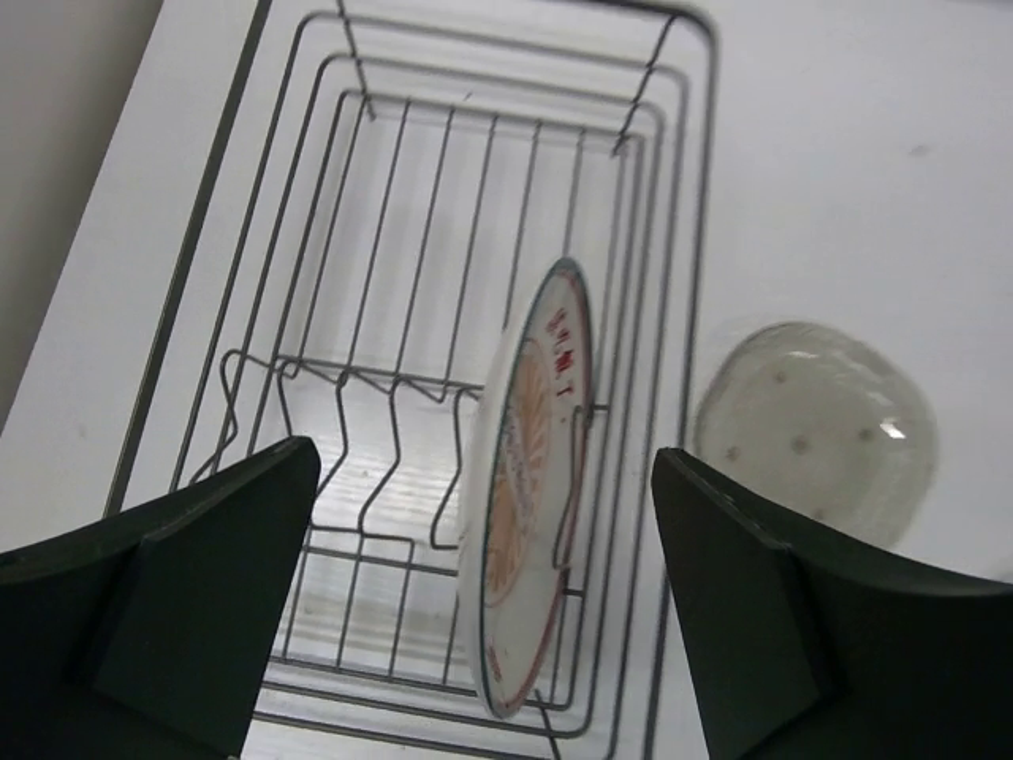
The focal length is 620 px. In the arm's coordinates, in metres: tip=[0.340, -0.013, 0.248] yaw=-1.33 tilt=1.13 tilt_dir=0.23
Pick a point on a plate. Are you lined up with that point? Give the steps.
Plate: at (523, 475)
Spot straight below the gripper: (482, 474)
Offset right in the picture ~ 0.018 m
Offset up in the picture ~ 0.011 m
Picture right, in the arm's axes = (cos(yaw), sin(yaw)) = (cos(-1.33), sin(-1.33)) = (0.238, -0.971)
Picture up, in the arm's axes = (-sin(yaw), cos(yaw)) = (0.971, 0.238)
Move = offset right * picture right + offset up * picture up = 0.018 * (0.238, -0.971) + 0.011 * (0.971, 0.238) = (0.015, -0.015) m
New position = tip + move = (0.340, -0.013) + (0.015, -0.015) = (0.355, -0.028) m
Distance to move = sqrt(0.015**2 + (-0.015)**2) = 0.021 m
Lined up (within 0.02 m)? 0.021 >= 0.02, so no
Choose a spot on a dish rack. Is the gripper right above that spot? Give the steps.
Dish rack: at (405, 162)
Spot straight below the gripper: (482, 474)
Offset right in the picture ~ -0.059 m
Offset up in the picture ~ 0.237 m
Picture right, in the arm's axes = (cos(yaw), sin(yaw)) = (cos(-1.33), sin(-1.33)) = (0.238, -0.971)
Picture up, in the arm's axes = (-sin(yaw), cos(yaw)) = (0.971, 0.238)
Move = offset right * picture right + offset up * picture up = -0.059 * (0.238, -0.971) + 0.237 * (0.971, 0.238) = (0.216, 0.114) m
New position = tip + move = (0.340, -0.013) + (0.216, 0.114) = (0.556, 0.101) m
Distance to move = sqrt(0.216**2 + 0.114**2) = 0.244 m
Lined up (within 0.02 m)? 0.244 >= 0.02, so no
